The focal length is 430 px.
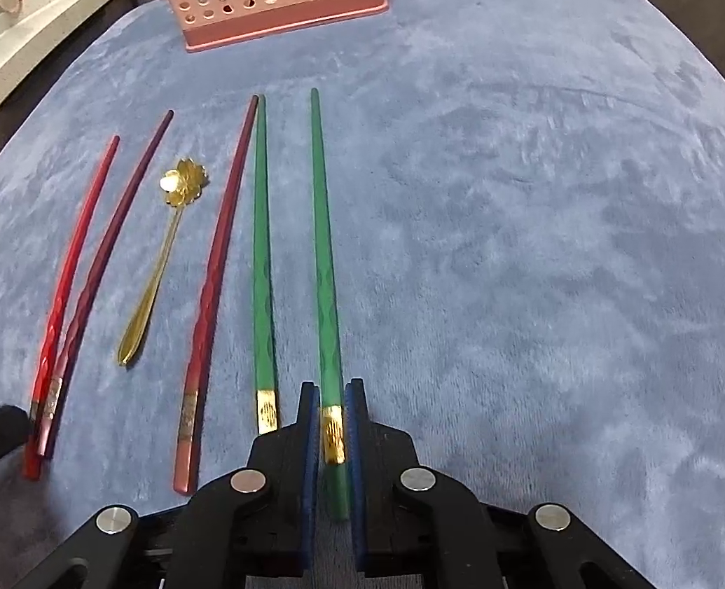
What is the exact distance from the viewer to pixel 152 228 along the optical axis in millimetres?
213

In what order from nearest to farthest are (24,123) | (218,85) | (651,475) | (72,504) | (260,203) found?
(651,475), (72,504), (260,203), (218,85), (24,123)

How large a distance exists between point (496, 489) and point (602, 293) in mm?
87

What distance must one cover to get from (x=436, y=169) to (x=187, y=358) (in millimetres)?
143

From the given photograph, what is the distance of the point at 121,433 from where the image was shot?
15.5 centimetres

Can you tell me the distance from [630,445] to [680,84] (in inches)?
10.29

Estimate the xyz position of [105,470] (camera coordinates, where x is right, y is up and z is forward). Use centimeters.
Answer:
(-10.6, -7.4, 14.7)

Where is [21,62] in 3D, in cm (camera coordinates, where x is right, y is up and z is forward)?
(-44.9, 31.2, 38.2)

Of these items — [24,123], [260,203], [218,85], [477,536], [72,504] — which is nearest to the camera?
[477,536]

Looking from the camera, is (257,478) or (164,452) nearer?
(257,478)

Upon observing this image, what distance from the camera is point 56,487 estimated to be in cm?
14.4

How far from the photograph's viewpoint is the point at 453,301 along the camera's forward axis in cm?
16.5

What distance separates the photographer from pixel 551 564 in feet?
0.181

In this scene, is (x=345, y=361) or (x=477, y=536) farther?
(x=345, y=361)

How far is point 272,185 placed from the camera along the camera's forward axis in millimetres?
214

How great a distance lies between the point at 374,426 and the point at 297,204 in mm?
134

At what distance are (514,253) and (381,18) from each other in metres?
0.248

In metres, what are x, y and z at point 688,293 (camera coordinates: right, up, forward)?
(0.141, 0.000, 0.148)

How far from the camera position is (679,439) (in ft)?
0.395

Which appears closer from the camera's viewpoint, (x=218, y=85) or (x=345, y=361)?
(x=345, y=361)

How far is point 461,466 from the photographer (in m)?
0.133

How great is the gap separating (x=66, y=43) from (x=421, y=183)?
0.629 metres

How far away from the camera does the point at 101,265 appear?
7.99 inches
